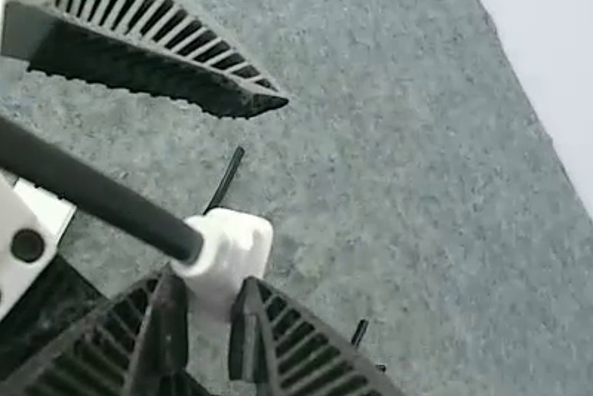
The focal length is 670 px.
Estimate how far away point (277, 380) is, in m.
0.098
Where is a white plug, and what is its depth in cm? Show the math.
Location: (227, 242)
Opposite edges: (204, 309), (236, 212)
Span in pixels = √((236 - 204)² + (309 - 212)²) = 102 px
Actual span ≈ 2.0 cm
Distance = focal length · actual span / span in pixels = 670 · 2.0 / 102 = 13.1 cm
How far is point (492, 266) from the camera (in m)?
0.438
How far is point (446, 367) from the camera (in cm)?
39.2
